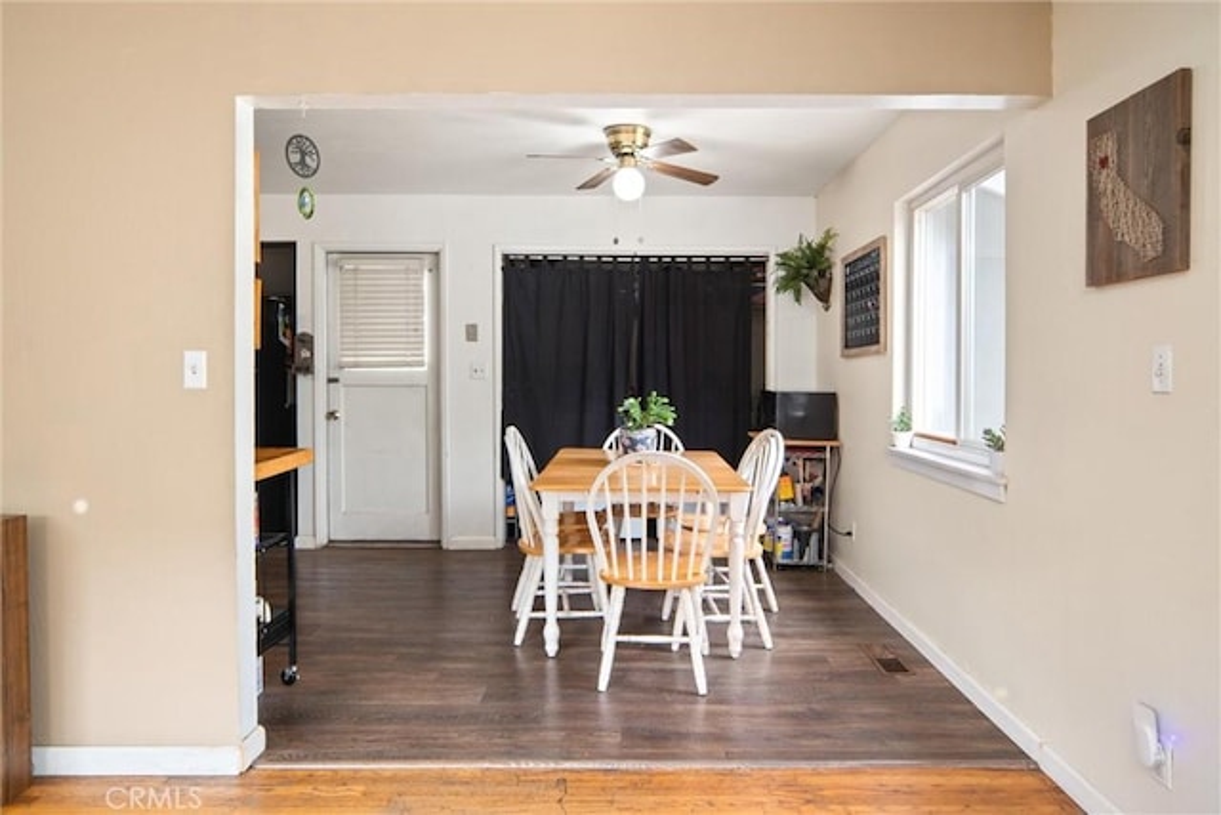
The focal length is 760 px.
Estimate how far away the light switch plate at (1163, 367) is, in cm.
169.9
